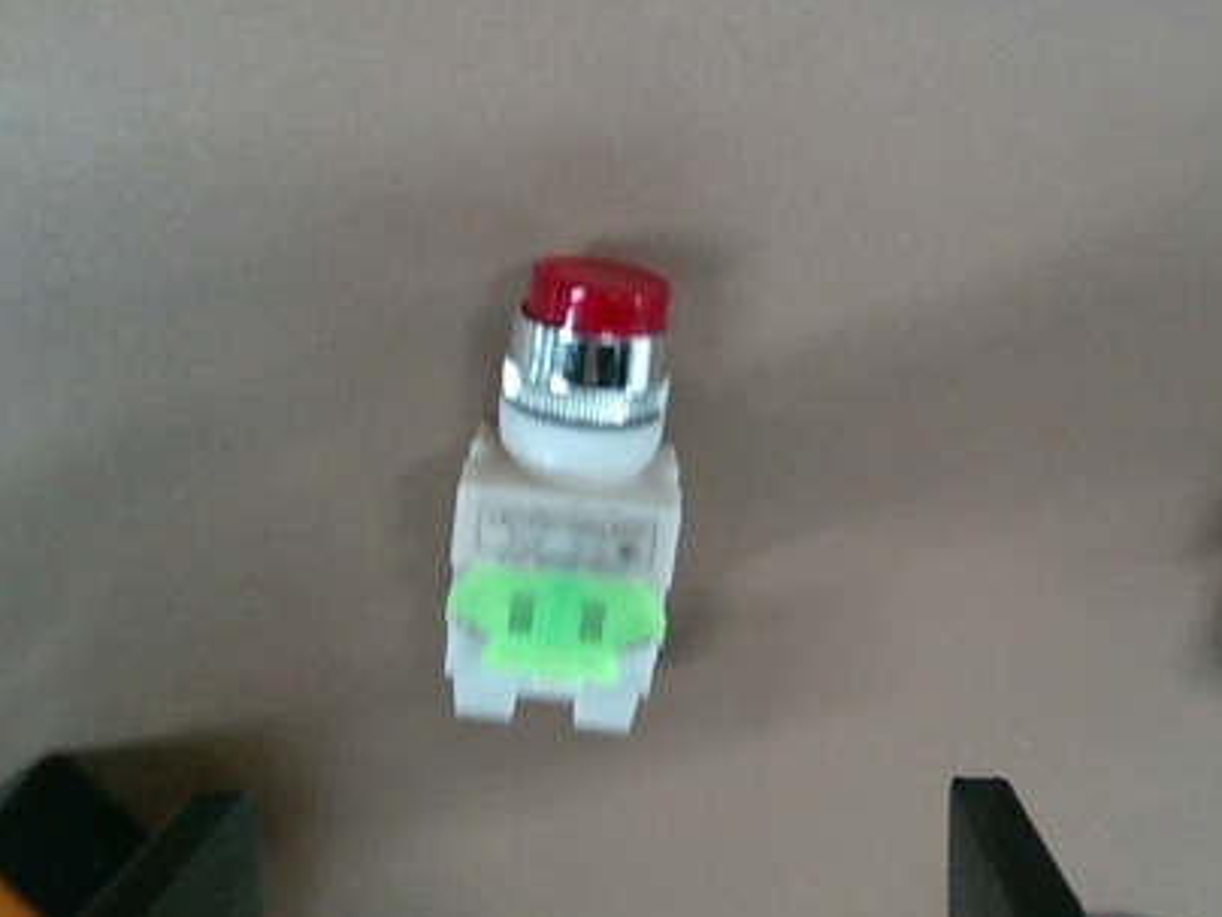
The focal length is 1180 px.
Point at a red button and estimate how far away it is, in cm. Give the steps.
Position in the image: (591, 295)
Edge pixels: (529, 289), (667, 304)
Span in the image = √((667 − 529)² + (304 − 289)²) = 139 px
Actual span ≈ 2.2 cm
Distance = focal length × actual span / span in the image = 1180 × 2.2 / 139 = 18.7 cm
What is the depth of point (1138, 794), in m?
0.245
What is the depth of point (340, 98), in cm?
19.3
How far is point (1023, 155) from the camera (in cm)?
20.2
